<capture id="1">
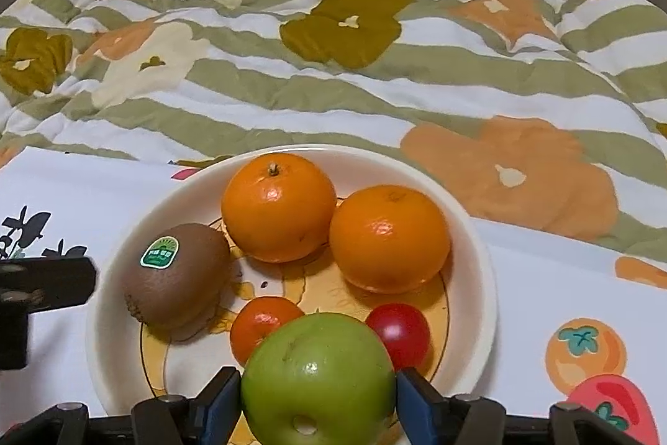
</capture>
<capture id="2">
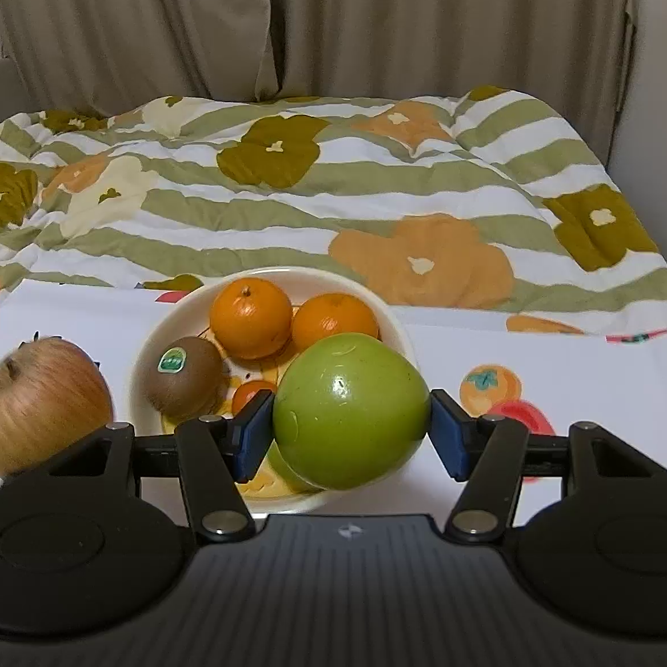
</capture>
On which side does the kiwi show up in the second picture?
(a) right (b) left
b
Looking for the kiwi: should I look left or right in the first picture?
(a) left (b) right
a
